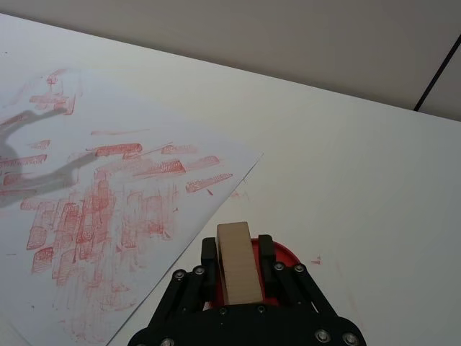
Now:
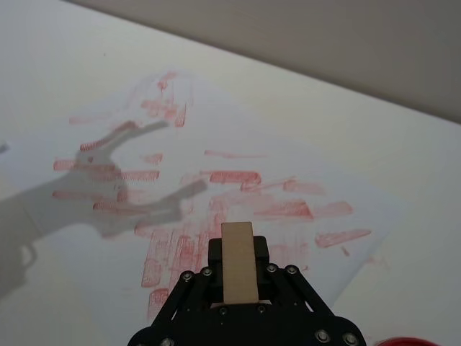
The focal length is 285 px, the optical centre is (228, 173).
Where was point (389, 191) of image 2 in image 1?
[251, 142]
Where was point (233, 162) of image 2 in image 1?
[117, 138]
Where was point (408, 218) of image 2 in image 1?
[264, 160]
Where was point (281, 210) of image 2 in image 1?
[158, 169]
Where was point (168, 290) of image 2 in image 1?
[52, 248]
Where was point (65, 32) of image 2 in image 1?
out of view
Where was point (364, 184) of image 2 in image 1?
[231, 140]
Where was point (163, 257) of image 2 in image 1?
[49, 223]
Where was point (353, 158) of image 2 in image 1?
[224, 121]
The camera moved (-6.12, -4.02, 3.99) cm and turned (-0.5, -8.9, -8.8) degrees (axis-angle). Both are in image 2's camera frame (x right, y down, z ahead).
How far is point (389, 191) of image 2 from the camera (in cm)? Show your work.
Same point in image 1: (251, 142)
Lens distortion: small
With the camera's turn undone = (251, 142) rotated by (0.5, 8.9, 8.8) degrees = (301, 146)
Parallax in x = 301 - 389 = -88 px
Pixels from centre = 301 - 228 = 73 px
Depth = (focal length · move right - pixels from centre · move ahead) / parallax = (285 · (-6.12) - 73 · 3.99) / (-88) = (-1744.2 - 291.27) / (-88) = -2035.47 / (-88) = 23.1 cm
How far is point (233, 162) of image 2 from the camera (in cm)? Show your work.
Same point in image 1: (117, 138)
Lens distortion: small
With the camera's turn undone = (117, 138) rotated by (0.5, 8.9, 8.8) degrees = (172, 125)
Parallax in x = 172 - 233 = -61 px
Pixels from centre = 172 - 228 = -56 px
Depth = (focal length · move right - pixels from centre · move ahead) / parallax = (285 · (-6.12) - (-56) · 3.99) / (-61) = (-1744.2 - (-223.44)) / (-61) = -1520.76 / (-61) = 24.9 cm
